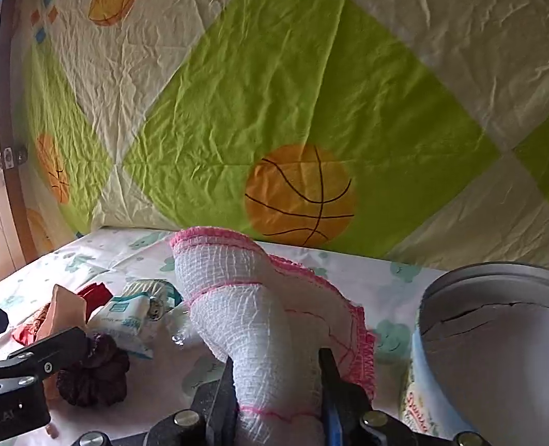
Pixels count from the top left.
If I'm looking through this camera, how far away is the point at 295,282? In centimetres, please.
12.4 centimetres

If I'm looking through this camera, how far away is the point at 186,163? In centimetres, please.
44.3 centimetres

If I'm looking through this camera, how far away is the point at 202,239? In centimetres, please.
12.4 centimetres

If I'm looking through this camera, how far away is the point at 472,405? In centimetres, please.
16.8 centimetres

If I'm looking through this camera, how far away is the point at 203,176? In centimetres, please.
43.9 centimetres

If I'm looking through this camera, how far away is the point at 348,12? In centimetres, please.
29.2 centimetres

